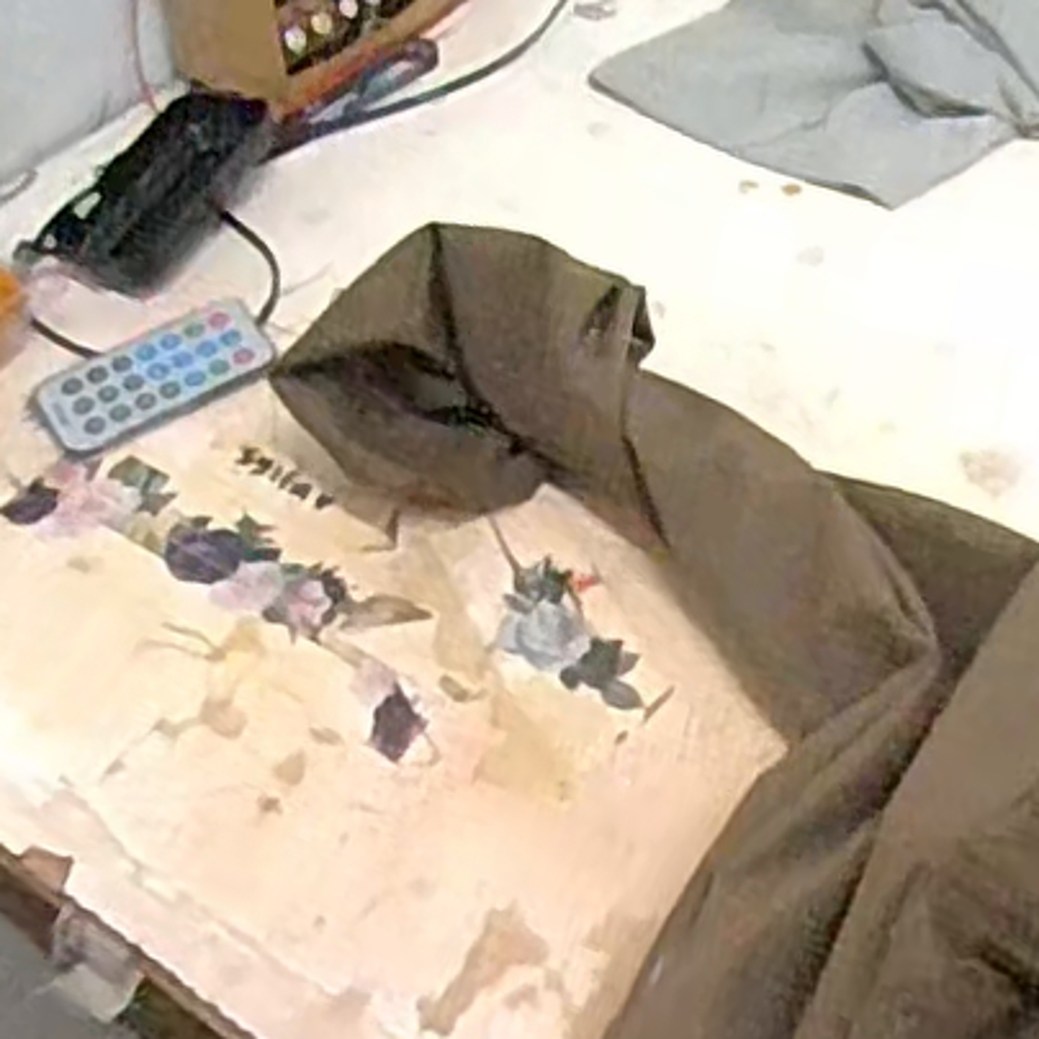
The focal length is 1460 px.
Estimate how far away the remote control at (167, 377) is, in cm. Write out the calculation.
Edges: (42, 427), (261, 326)
True size parallel to the image plane ≈ 9.0 cm
Size in pixels = √((261 - 42)² + (427 - 326)²) = 241 px
Distance = focal length × true size / size in pixels = 1460 × 9.0 / 241 = 54.5 cm
